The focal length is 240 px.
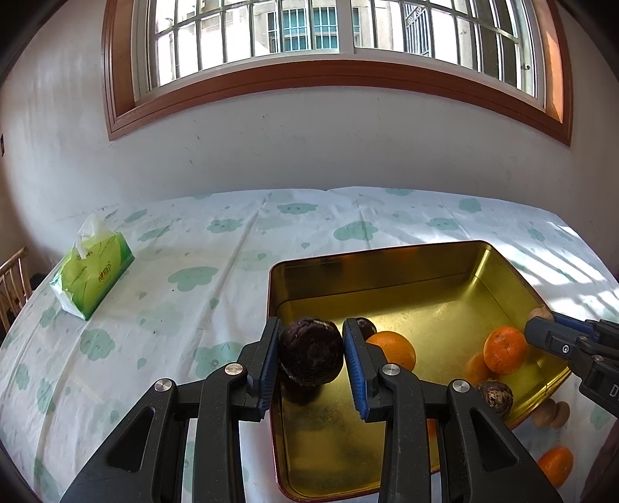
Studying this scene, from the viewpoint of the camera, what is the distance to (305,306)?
22.2cm

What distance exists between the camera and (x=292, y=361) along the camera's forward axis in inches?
3.96

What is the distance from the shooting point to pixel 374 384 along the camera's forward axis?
0.070 meters

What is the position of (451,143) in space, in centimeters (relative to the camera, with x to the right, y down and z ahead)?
(35.0, -29.8, 46.6)

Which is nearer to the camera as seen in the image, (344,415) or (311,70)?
(344,415)

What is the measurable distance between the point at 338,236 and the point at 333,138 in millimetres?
319

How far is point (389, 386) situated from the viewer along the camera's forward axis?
70mm

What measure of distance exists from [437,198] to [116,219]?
2.459 ft

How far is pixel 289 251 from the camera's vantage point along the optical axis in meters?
0.297

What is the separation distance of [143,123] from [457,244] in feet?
2.615

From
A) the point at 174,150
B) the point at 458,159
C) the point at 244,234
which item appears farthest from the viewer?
the point at 174,150

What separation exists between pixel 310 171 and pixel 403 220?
30.4 centimetres

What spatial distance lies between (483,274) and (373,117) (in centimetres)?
42.8

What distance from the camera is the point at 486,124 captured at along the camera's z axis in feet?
1.346

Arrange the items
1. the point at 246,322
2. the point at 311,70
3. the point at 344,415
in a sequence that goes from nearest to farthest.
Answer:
1. the point at 344,415
2. the point at 246,322
3. the point at 311,70

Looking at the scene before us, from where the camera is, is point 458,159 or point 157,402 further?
point 458,159

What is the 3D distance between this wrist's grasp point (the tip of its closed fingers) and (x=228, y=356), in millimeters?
96

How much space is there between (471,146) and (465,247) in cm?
45.0

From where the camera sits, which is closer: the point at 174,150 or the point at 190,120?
the point at 190,120

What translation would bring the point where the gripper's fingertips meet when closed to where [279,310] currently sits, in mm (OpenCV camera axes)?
(-29, 9, 83)

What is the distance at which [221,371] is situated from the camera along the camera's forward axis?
0.240 feet

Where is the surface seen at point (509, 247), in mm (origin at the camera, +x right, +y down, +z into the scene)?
(315, -23, 281)

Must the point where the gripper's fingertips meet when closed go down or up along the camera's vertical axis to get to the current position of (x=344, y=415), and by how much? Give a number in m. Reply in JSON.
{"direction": "down", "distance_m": 0.071}

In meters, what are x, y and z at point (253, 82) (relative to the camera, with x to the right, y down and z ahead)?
(-0.136, -0.421, 0.426)

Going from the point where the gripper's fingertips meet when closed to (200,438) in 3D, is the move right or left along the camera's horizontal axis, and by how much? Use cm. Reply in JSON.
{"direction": "left", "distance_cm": 2.8}

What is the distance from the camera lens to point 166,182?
599 mm

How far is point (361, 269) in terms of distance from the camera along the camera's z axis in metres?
0.215
